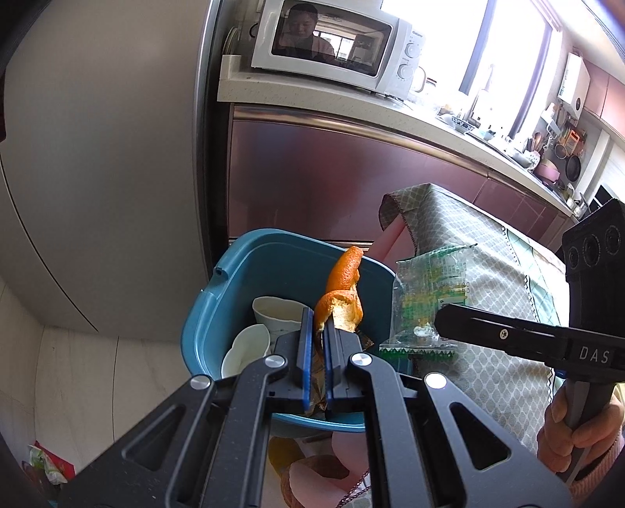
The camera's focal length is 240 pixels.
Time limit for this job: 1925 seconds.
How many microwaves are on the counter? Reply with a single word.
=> One
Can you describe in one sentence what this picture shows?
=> In a kitchen with a microwave on the counter and a large grey appliance at the left, a black gripper holds a piece of orange peel above a blue bin, with a hand gripping a black handle at the right.
What depth would a depth sensor at the camera report for the point at [354, 223]?
=> The scene depth at the point at [354, 223] is 60.9 cm.
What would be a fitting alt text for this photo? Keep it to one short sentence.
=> A black gripper holds an orange peel over a bin in a kitchen.
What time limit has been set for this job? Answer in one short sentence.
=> The time limit is 1925 seconds.
Check if the point at [135, 255] is closer to camera than the blue bin at [274, 266].
=> no
